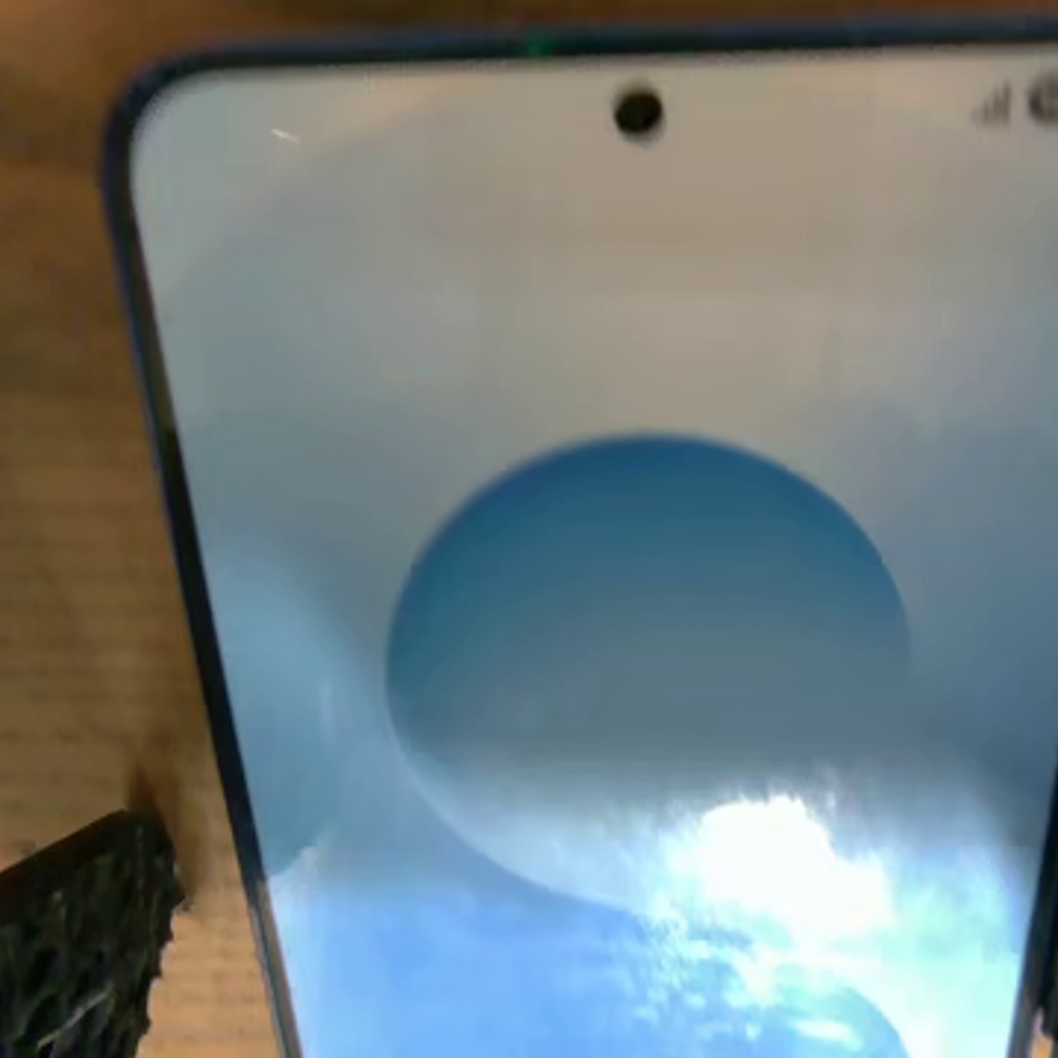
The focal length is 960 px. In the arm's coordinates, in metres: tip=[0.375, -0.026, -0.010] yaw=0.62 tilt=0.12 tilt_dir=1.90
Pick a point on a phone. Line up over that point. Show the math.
Phone: at (648, 318)
Going straight down, the gripper lands at: (596, 868)
Error right in the picture ≈ 0.003 m
Error up in the picture ≈ 0.054 m
Picture right, in the arm's axes = (cos(yaw), sin(yaw)) = (cos(0.62), sin(0.62)) = (0.814, 0.581)
Picture up, in the arm's axes = (-sin(yaw), cos(yaw)) = (-0.581, 0.814)
Move = error right * picture right + error up * picture up = 0.003 * (0.814, 0.581) + 0.054 * (-0.581, 0.814) = (-0.029, 0.046) m
Target = tip + move = (0.375, -0.026) + (-0.029, 0.046) = (0.346, 0.020) m
Distance to move = sqrt((-0.029)^2 + 0.046^2) = 0.054 m
Lined up already (within 0.02 m)? 0.054 >= 0.02, so no
